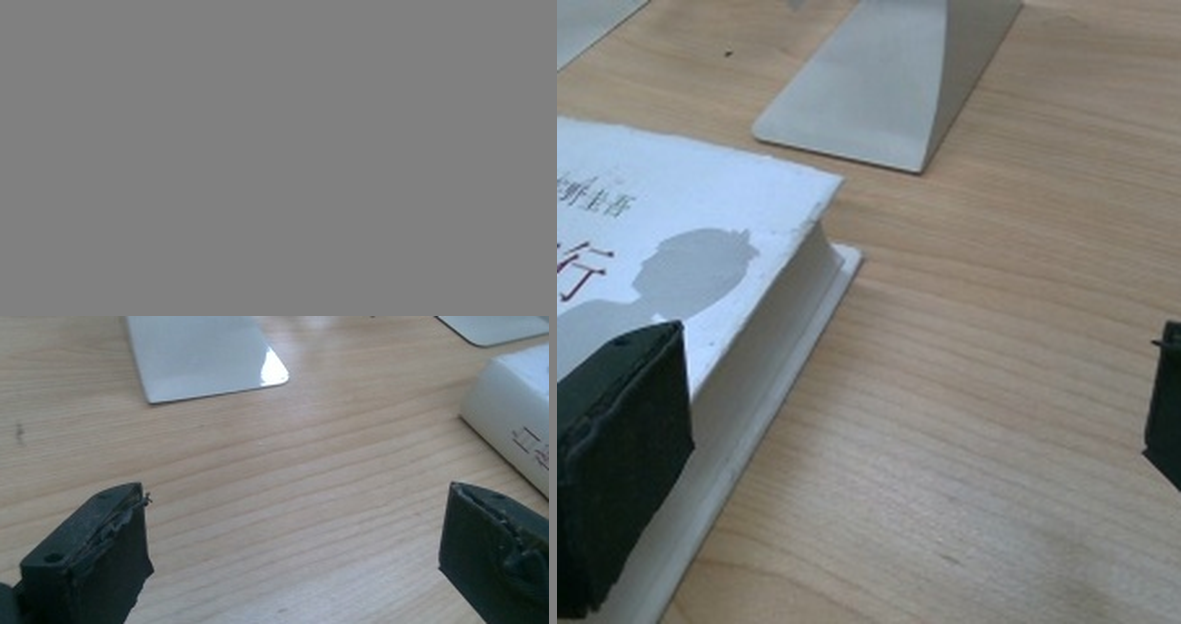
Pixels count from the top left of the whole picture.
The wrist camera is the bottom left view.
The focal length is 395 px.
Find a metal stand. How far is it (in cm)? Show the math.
Location: (198, 340)
Endpoints: (129, 336), (250, 316)
Size in the image = √((250 − 129)² + (336 − 316)²) = 123 px
Actual size ≈ 8.3 cm
Distance = focal length × actual size ÷ size in the image = 395 × 8.3 ÷ 123 = 26.7 cm
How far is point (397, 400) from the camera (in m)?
0.231
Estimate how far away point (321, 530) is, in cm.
17.1
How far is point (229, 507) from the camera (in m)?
0.174
